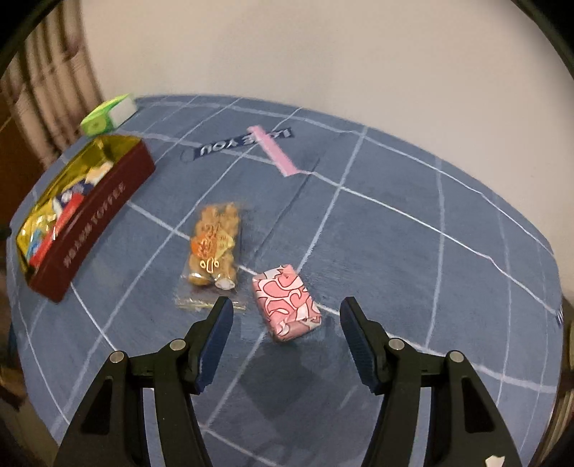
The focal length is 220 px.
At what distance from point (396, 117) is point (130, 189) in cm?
38.8

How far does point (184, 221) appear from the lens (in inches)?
7.95

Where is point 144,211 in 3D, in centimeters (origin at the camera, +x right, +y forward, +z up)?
(-16.0, 21.2, 3.7)

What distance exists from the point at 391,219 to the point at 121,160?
1.011 feet

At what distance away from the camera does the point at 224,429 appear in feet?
0.36

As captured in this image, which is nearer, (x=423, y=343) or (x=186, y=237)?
(x=423, y=343)

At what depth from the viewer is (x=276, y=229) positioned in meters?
0.20

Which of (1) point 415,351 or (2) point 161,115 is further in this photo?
(2) point 161,115

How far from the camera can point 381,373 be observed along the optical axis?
63 mm

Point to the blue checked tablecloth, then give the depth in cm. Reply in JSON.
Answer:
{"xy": [395, 234], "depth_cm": 19.5}

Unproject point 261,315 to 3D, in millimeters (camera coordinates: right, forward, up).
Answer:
(-18, 157, -52)

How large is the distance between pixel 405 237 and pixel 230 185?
0.614 ft

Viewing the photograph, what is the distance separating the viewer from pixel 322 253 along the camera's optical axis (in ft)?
0.60

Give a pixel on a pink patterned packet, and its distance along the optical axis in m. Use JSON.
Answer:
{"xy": [285, 304], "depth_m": 0.137}

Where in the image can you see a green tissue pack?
[108,115]

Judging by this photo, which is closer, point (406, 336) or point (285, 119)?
point (406, 336)

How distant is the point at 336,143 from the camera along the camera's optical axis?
27.0 centimetres

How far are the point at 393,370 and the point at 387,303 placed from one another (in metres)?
0.11

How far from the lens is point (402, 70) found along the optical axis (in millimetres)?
205

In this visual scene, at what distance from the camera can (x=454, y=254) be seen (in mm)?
182
